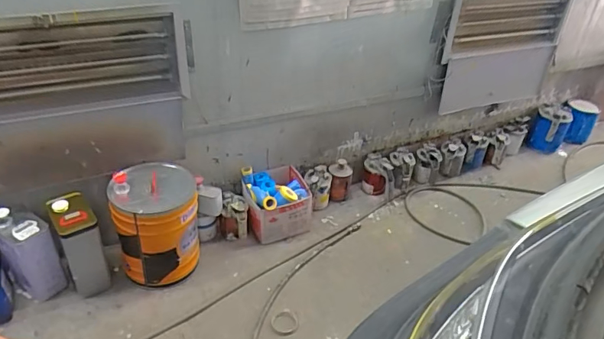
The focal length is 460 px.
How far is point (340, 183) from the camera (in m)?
1.879
